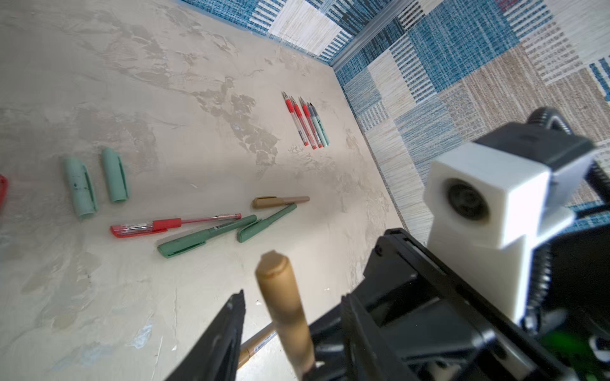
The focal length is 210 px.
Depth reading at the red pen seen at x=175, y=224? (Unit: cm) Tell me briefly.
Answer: Maybe 25.5 cm.
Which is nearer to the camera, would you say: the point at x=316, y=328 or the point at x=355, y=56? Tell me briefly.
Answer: The point at x=316, y=328 is closer.
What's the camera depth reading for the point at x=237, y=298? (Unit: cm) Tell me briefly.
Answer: It's 8.8 cm away.
